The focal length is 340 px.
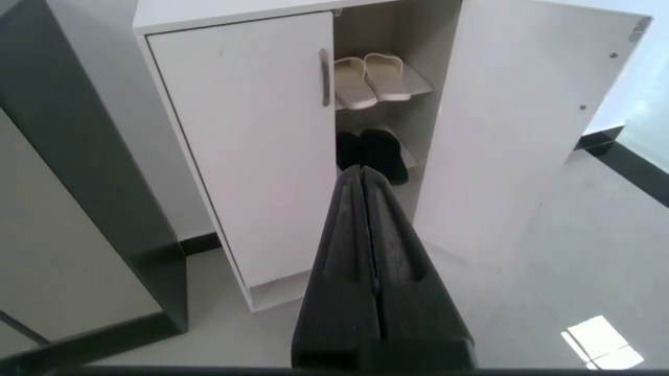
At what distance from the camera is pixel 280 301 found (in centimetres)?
103.7

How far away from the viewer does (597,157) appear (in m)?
1.47

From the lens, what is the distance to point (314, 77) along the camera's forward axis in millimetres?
551

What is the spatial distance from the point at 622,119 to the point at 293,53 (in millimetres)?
1703

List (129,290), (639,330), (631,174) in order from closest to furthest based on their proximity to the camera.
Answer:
(129,290)
(639,330)
(631,174)

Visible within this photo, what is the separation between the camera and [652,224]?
1.24 metres

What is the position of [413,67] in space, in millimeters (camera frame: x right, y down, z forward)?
(189, -290, 792)

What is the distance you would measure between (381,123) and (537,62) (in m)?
0.49

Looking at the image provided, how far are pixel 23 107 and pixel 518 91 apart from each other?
2.530 feet

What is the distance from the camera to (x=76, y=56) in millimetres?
691

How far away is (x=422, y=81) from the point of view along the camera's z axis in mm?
753

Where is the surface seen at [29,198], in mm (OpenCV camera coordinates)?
(-480, 9, 547)

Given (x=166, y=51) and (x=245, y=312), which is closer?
(x=166, y=51)

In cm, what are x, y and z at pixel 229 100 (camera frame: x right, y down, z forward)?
(-15.8, -14.3, 53.3)

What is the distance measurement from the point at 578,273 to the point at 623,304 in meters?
0.14

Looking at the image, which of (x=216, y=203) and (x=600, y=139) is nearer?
(x=216, y=203)

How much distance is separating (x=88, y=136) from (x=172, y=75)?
0.31 metres

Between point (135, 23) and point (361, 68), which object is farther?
point (361, 68)

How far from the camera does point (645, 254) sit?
1153mm

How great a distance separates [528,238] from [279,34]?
106.1cm

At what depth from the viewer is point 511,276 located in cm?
109.1

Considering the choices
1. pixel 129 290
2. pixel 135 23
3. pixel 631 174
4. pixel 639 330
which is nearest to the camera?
pixel 135 23

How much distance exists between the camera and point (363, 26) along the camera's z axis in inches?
32.41
